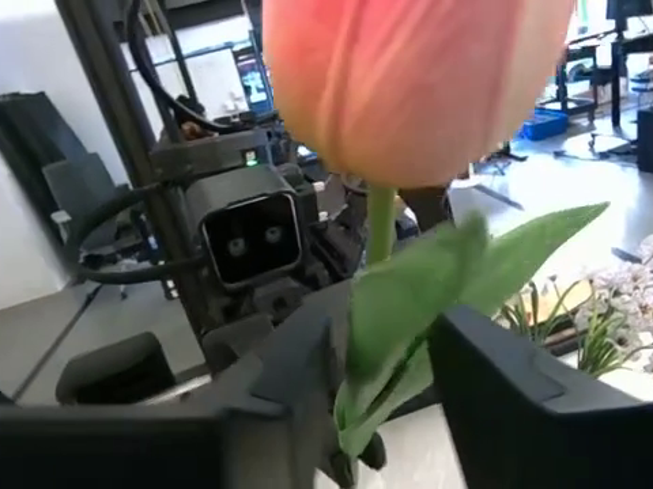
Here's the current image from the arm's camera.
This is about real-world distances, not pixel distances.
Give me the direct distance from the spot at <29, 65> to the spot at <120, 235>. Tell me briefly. About 3.69 m.
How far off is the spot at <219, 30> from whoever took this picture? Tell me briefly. Depth: 4.72 m.
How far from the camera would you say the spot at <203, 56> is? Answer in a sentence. The spot at <203, 56> sits about 4.71 m away.
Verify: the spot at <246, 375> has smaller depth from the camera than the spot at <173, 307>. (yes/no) Yes
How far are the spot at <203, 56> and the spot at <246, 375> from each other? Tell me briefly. Straight line: 5.22 m.
